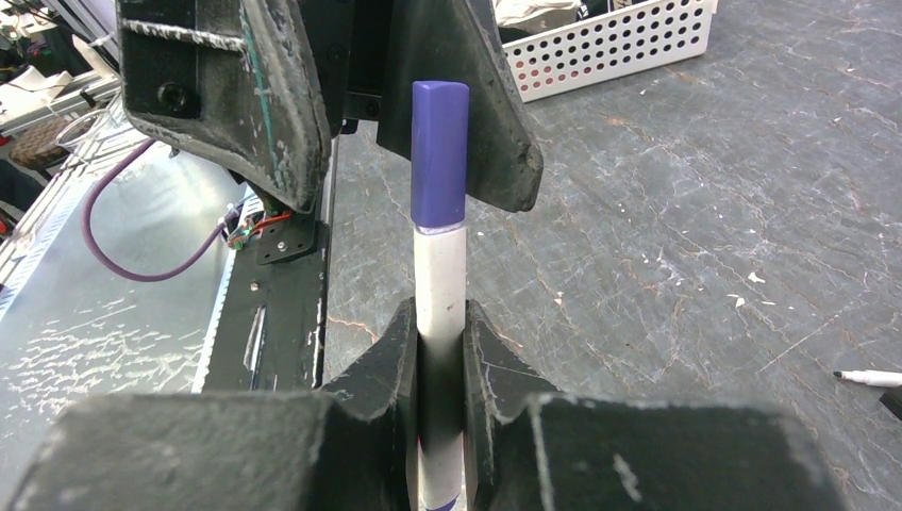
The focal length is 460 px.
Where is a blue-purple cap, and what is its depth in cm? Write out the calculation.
Position in the image: (440, 160)
Edges: (437, 232), (440, 81)
Apparent span = sqrt((440 - 437)^2 + (232 - 81)^2) = 151 px
True span ≈ 3.1 cm
Distance from the camera = focal length * true span / apparent span = 460 * 3.1 / 151 = 9.4 cm
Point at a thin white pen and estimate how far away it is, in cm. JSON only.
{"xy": [440, 278], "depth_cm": 10.6}
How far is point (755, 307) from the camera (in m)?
0.323
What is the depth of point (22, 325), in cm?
57.0
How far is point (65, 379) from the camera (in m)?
0.483
